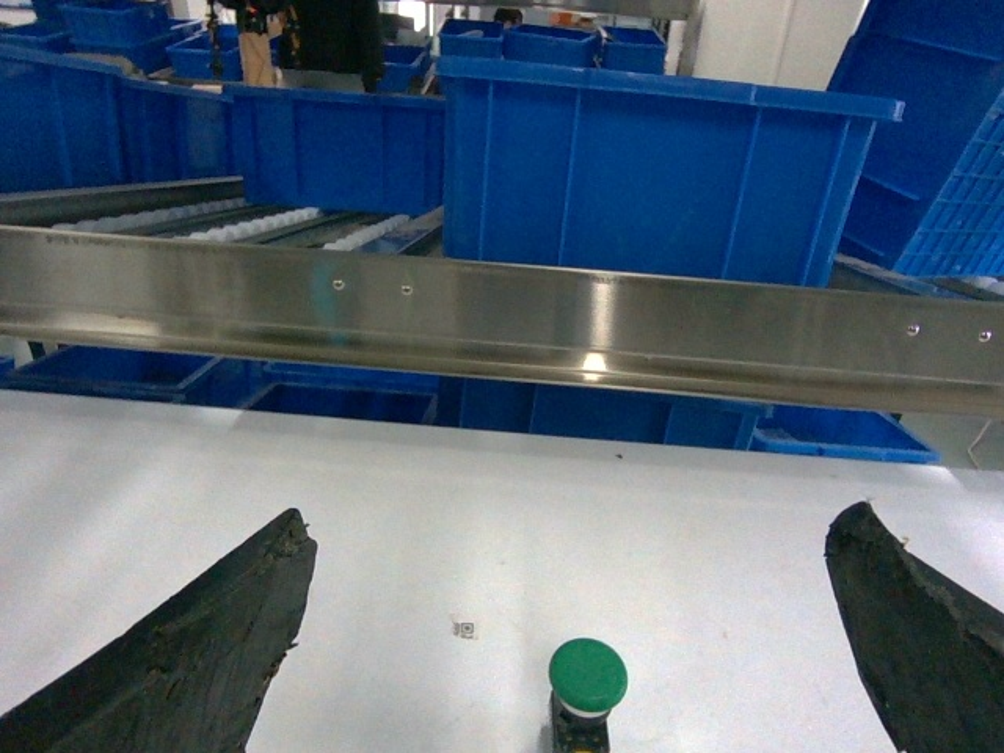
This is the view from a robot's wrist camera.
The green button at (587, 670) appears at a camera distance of 12 inches.
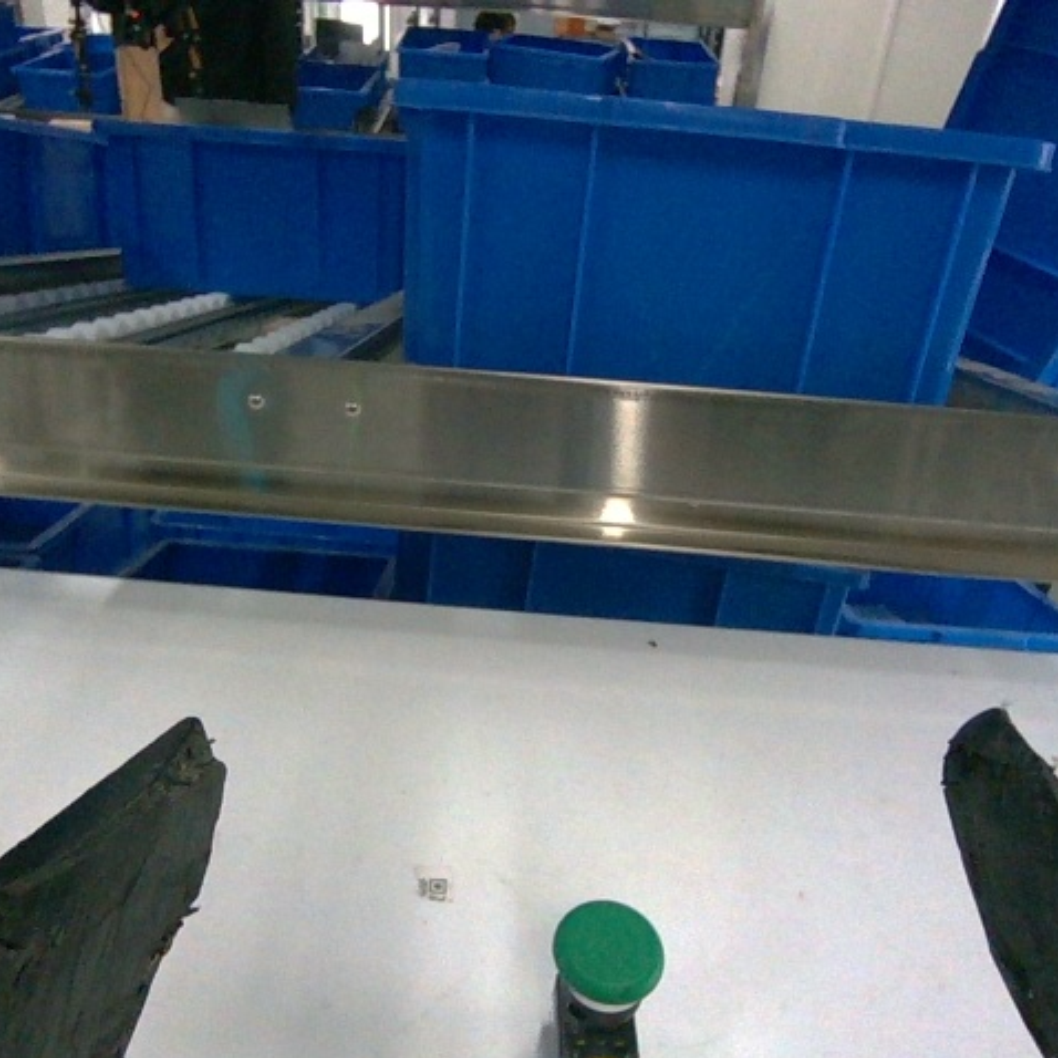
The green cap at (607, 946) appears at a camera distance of 12 inches.
